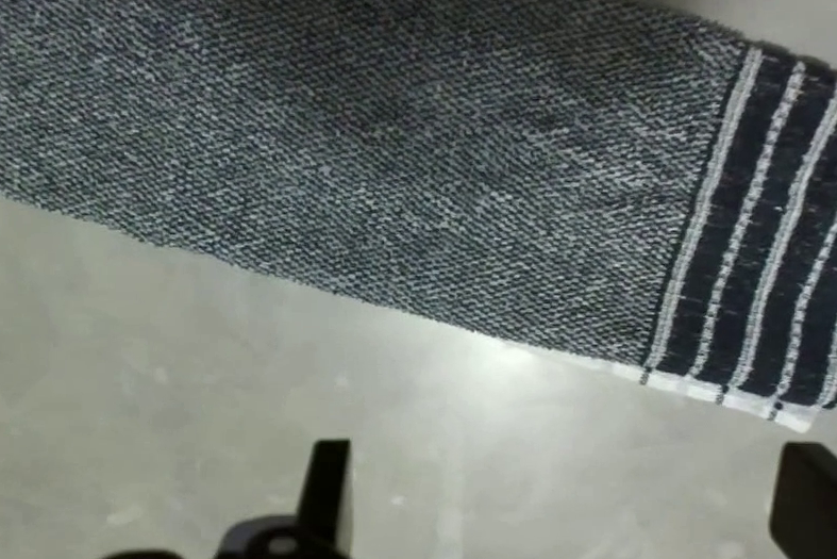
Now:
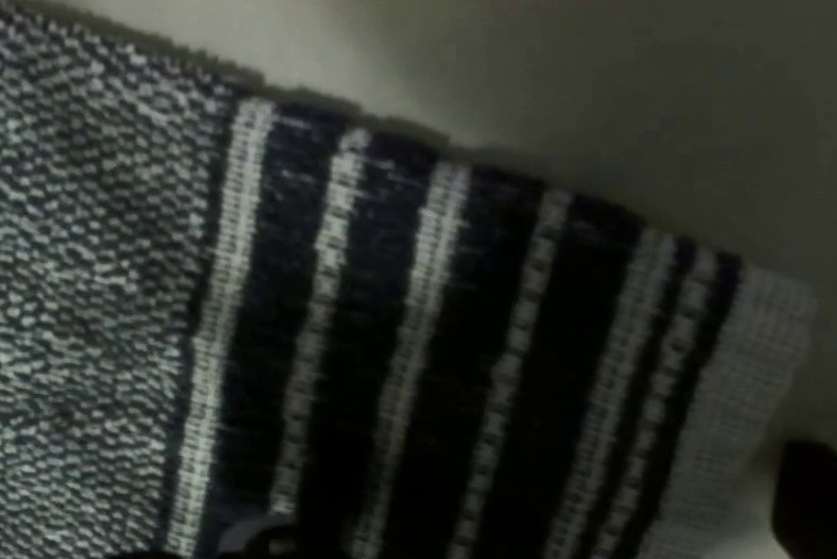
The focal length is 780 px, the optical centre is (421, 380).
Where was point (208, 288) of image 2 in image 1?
[717, 138]
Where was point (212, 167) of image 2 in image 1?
[730, 80]
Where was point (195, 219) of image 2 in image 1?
[714, 105]
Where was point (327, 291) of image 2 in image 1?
[772, 138]
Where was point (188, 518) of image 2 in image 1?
[687, 252]
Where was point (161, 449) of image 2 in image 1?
[683, 217]
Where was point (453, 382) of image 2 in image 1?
[829, 182]
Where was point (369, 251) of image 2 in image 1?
[799, 119]
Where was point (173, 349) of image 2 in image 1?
[697, 168]
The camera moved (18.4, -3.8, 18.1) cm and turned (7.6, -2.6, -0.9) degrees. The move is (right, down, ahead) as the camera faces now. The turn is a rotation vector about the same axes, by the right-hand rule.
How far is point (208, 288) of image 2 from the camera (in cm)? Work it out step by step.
Match in image 1: (717, 138)
Lens distortion: small
With the camera's turn undone = (717, 138) rotated by (-7.6, 2.6, 0.9) degrees = (751, 249)
Shift in x = 751 - 208 = 543 px
Pixels from centre = 751 - 421 = 330 px
Depth = (focal length · move right - pixels from centre · move ahead) / shift = (780 · 18.4 - 330 · 18.1) / 543 = (14352 - 5973) / 543 = 8379 / 543 = 15.4 cm
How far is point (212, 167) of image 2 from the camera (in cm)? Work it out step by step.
Match in image 1: (730, 80)
Lens distortion: small
With the camera's turn undone = (730, 80) rotated by (-7.6, 2.6, 0.9) degrees = (762, 194)
Shift in x = 762 - 212 = 550 px
Pixels from centre = 762 - 421 = 341 px
Depth = (focal length · move right - pixels from centre · move ahead) / shift = (780 · 18.4 - 341 · 18.1) / 550 = (14352 - 6172.1) / 550 = 8179.9 / 550 = 14.9 cm
